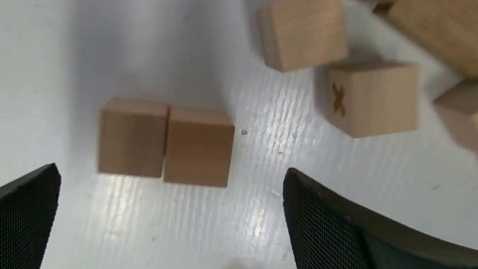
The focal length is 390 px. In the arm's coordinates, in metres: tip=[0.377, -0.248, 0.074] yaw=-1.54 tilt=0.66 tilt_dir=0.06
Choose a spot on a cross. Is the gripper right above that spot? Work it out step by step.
Cross: at (339, 91)
Going straight down, the gripper lands at: (173, 153)
Gap right in the image: about 0.079 m
Gap up in the image: about 0.028 m
Image right, in the arm's axes = (cos(yaw), sin(yaw)) = (cos(-1.54), sin(-1.54)) = (0.031, -1.000)
Image up, in the arm's axes = (-sin(yaw), cos(yaw)) = (1.000, 0.031)
Move = gap right * image right + gap up * image up = 0.079 * (0.031, -1.000) + 0.028 * (1.000, 0.031) = (0.030, -0.078) m
Goal = tip + move = (0.377, -0.248) + (0.030, -0.078) = (0.407, -0.326) m
Distance to move = sqrt(0.030^2 + (-0.078)^2) = 0.084 m
Lined up (within 0.02 m)? 0.084 >= 0.02, so no
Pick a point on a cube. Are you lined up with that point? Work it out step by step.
Cube: at (375, 93)
Going straight down, the gripper lands at: (173, 153)
Gap right in the image: about 0.090 m
Gap up in the image: about 0.028 m
Image right, in the arm's axes = (cos(yaw), sin(yaw)) = (cos(-1.54), sin(-1.54)) = (0.031, -1.000)
Image up, in the arm's axes = (-sin(yaw), cos(yaw)) = (1.000, 0.031)
Move = gap right * image right + gap up * image up = 0.090 * (0.031, -1.000) + 0.028 * (1.000, 0.031) = (0.031, -0.089) m
Goal = tip + move = (0.377, -0.248) + (0.031, -0.089) = (0.408, -0.337) m
Distance to move = sqrt(0.031^2 + (-0.089)^2) = 0.094 m
Lined up (within 0.02 m)? 0.094 >= 0.02, so no
